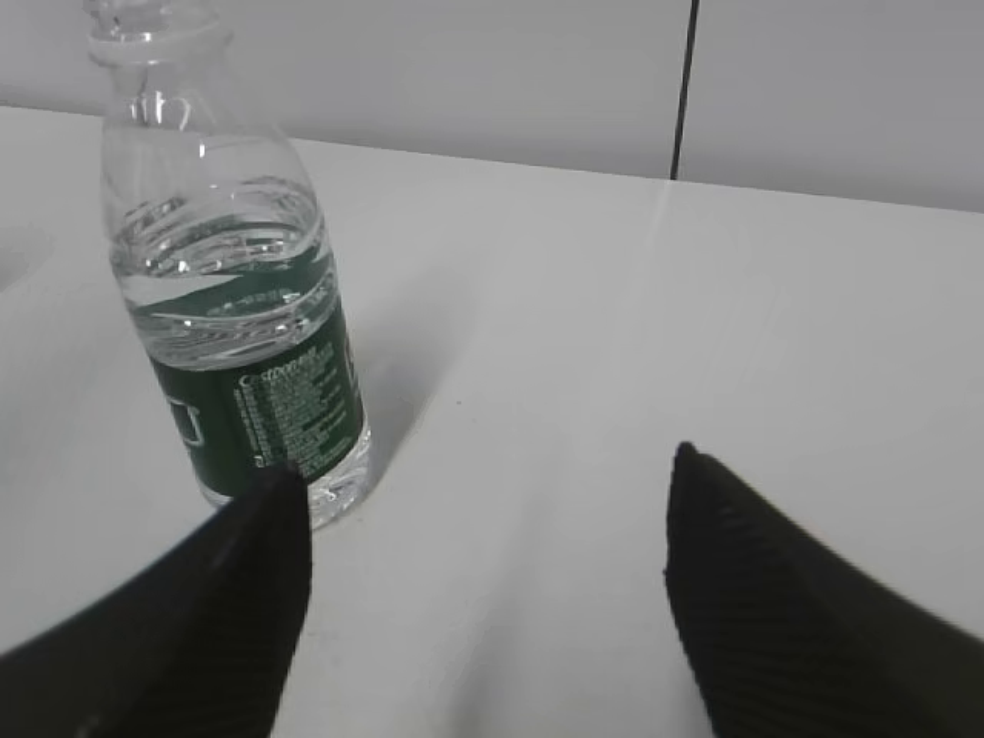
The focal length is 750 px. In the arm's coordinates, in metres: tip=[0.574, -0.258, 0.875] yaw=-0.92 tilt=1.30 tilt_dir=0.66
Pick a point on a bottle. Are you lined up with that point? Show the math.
Bottle: at (239, 294)
Spot straight below the gripper: below the picture
Error right in the picture ≈ -0.064 m
Error up in the picture ≈ 0.086 m
Picture right, in the arm's axes = (cos(yaw), sin(yaw)) = (cos(-0.92), sin(-0.92)) = (0.606, -0.796)
Picture up, in the arm's axes = (-sin(yaw), cos(yaw)) = (0.796, 0.606)
Move = error right * picture right + error up * picture up = -0.064 * (0.606, -0.796) + 0.086 * (0.796, 0.606) = (0.030, 0.103) m
Goal = tip + move = (0.574, -0.258) + (0.030, 0.103) = (0.604, -0.155) m
Distance to move = sqrt(0.030^2 + 0.103^2) = 0.107 m
Lined up (within 0.02 m)? 0.107 >= 0.02, so no
